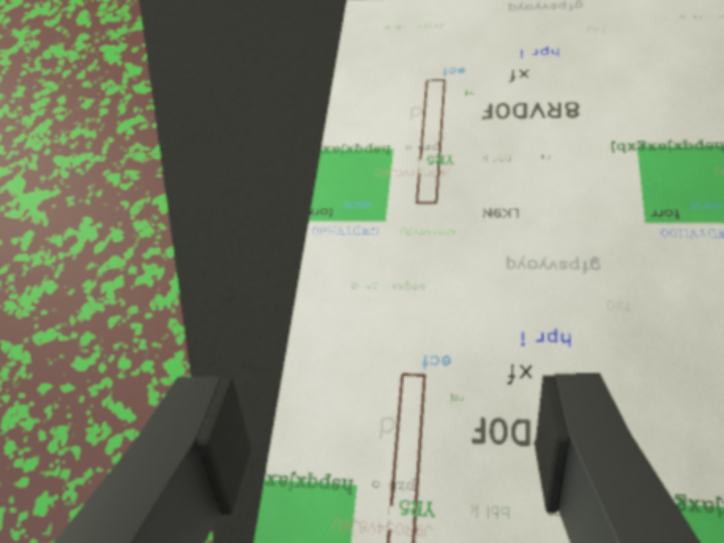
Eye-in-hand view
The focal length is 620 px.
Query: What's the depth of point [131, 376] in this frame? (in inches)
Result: 9.1 in.
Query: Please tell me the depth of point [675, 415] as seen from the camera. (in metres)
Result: 0.188 m.
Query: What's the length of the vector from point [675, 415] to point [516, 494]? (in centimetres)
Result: 5.6 cm.
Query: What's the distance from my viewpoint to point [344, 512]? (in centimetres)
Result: 19.7 cm.
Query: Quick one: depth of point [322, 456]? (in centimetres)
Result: 20.5 cm.
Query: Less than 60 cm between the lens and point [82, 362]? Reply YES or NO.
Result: YES.
